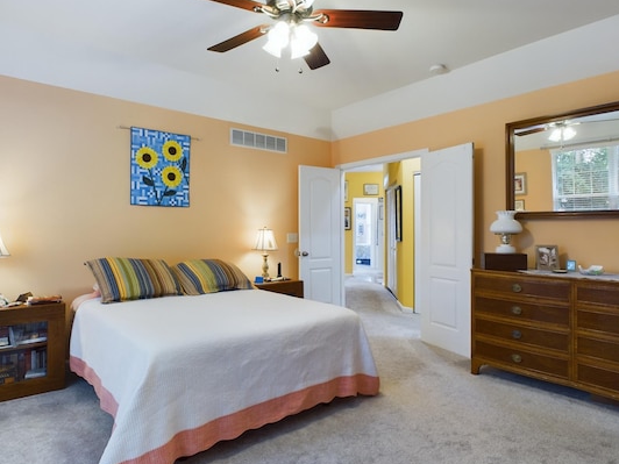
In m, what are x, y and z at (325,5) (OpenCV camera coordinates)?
(0.11, -1.62, 2.73)

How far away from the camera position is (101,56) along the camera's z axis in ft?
11.0

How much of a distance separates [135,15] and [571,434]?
405 cm

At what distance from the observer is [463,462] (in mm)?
1940

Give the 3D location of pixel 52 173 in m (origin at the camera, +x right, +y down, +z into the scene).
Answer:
(-2.18, -0.49, 3.14)

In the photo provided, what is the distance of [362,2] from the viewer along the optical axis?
2.71 m

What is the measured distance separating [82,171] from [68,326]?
1.36 metres

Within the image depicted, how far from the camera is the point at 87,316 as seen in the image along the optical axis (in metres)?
2.64

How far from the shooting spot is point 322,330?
95.2 inches

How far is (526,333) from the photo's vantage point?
9.56ft

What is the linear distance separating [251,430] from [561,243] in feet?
9.37

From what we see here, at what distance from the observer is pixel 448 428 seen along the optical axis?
2276 mm

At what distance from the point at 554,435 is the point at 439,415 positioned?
0.63 m

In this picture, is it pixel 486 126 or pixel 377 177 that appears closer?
pixel 486 126

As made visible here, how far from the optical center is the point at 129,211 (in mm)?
3537

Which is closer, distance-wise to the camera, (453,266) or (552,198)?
(552,198)

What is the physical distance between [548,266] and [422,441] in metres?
1.93

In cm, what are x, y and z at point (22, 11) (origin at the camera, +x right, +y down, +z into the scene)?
(-213, -164, 275)

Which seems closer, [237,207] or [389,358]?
[389,358]

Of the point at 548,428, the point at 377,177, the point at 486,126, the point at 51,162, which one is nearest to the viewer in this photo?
the point at 548,428

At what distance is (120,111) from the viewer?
11.5 feet

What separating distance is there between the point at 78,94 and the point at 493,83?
3.80 m

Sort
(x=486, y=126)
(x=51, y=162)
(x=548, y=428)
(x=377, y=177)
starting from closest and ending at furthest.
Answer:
(x=548, y=428), (x=51, y=162), (x=486, y=126), (x=377, y=177)
